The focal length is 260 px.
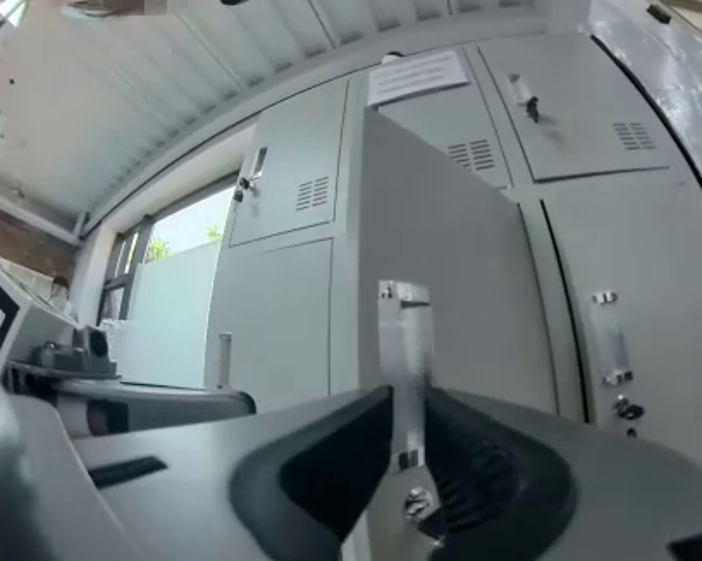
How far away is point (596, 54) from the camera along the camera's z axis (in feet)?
0.89

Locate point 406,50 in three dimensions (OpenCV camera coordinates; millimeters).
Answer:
(260, -1313, 1135)

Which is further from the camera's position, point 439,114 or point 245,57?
point 245,57

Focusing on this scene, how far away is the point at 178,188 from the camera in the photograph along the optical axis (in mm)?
2183

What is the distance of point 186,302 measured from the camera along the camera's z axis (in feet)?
6.10

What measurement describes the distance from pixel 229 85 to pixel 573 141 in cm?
212.0

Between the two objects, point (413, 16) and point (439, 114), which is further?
point (413, 16)

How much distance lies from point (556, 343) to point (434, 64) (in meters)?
0.60

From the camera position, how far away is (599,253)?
232 millimetres

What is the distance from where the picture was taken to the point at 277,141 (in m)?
0.59

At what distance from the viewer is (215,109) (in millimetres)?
1692

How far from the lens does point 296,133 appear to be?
1.856 feet

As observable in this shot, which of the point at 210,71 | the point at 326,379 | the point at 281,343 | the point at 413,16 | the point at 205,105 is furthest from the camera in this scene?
the point at 205,105

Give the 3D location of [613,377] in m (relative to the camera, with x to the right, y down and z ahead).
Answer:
(0.288, 0.122, 0.194)

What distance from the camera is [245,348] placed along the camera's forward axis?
45.2cm

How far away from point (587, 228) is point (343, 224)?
1.202ft

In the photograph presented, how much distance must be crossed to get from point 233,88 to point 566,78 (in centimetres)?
205.2

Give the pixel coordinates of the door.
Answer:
[446,267]
